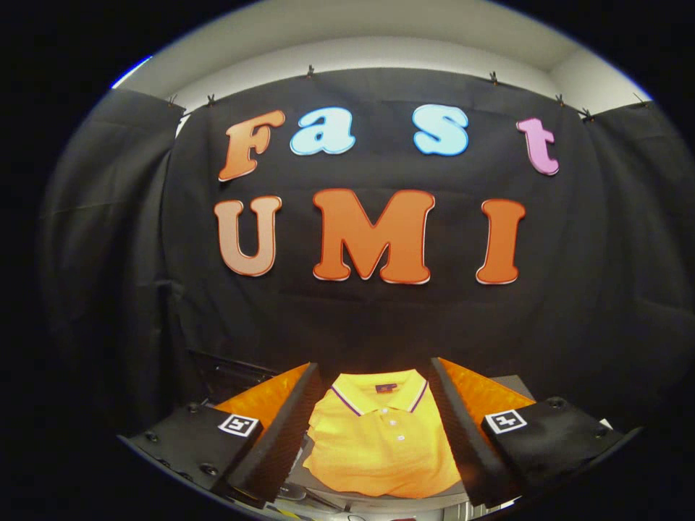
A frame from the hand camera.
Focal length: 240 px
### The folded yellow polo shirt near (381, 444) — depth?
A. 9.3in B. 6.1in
A.

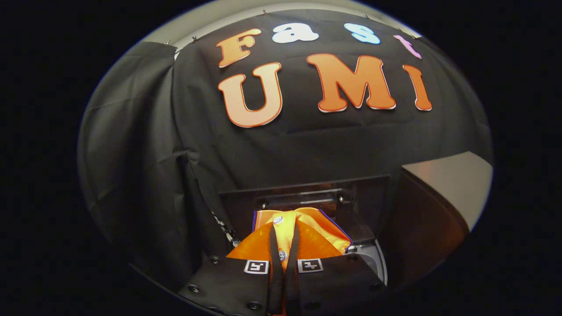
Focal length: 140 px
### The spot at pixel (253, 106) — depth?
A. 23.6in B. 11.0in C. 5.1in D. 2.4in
A.

